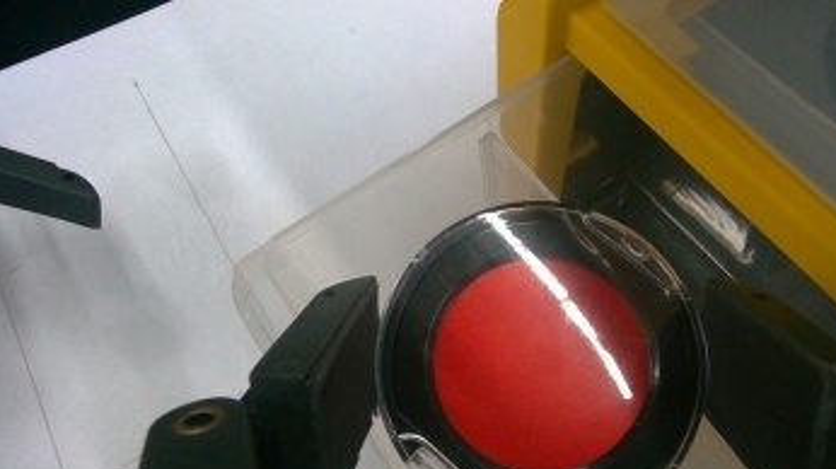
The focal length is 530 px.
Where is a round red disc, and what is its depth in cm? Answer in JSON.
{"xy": [542, 351], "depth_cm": 8.2}
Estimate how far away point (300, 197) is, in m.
0.26
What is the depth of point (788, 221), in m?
0.10
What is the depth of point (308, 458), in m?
0.07
